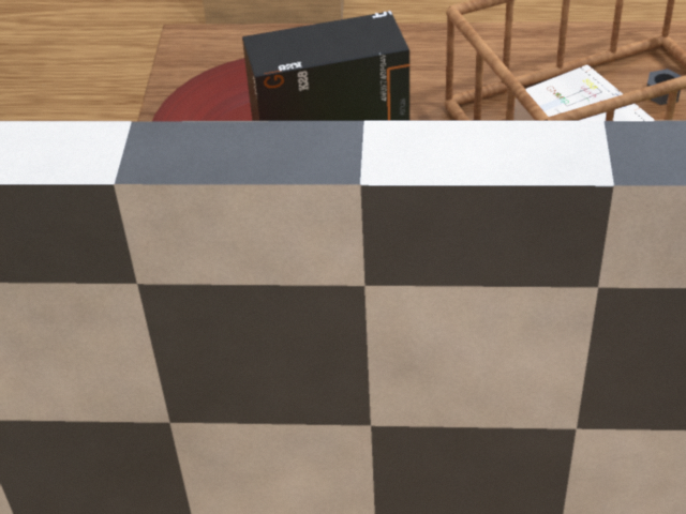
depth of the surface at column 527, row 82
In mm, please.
958mm
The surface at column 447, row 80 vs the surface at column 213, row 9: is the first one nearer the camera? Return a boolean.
true
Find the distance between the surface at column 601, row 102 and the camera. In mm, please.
798mm
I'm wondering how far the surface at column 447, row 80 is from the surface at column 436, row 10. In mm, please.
1686mm
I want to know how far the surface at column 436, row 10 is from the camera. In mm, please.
2564mm
